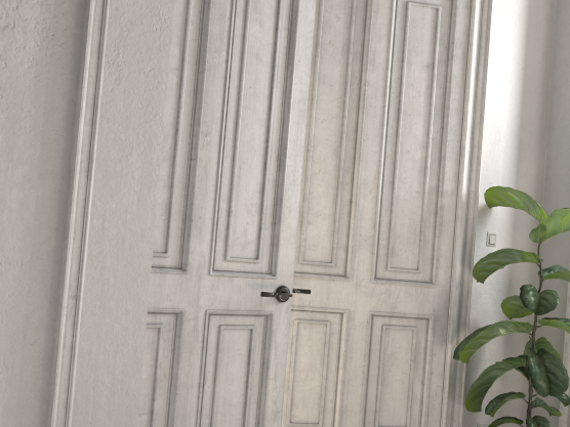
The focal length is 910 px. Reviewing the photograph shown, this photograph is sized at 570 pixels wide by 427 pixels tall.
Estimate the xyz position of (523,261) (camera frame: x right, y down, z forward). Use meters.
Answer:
(1.27, 0.26, 4.89)

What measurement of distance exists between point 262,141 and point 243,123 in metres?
0.14

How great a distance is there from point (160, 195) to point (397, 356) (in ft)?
5.74

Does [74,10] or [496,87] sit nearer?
[74,10]

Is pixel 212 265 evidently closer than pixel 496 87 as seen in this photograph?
Yes

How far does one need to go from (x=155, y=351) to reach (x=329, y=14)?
2076 mm

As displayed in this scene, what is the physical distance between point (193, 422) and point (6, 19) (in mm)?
1897

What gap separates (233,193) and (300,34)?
86cm

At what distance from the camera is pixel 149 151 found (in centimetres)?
387

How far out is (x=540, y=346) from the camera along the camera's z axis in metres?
4.94

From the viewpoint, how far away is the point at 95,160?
3724mm

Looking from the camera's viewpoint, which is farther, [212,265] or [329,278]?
[329,278]

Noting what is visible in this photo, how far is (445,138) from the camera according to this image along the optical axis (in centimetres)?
502

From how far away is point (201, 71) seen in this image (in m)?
4.05

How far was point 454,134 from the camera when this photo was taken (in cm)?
502

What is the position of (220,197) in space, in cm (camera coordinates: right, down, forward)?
(-29, -7, 413)

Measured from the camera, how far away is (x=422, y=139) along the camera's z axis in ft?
16.4

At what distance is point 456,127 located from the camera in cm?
503

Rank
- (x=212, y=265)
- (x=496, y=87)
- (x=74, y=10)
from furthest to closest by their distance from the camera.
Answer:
1. (x=496, y=87)
2. (x=212, y=265)
3. (x=74, y=10)

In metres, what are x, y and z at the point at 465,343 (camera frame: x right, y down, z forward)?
(0.96, 0.69, 4.87)

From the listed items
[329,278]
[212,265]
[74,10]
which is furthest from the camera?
[329,278]

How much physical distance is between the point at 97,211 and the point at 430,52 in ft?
7.26

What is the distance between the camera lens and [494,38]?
16.9 ft
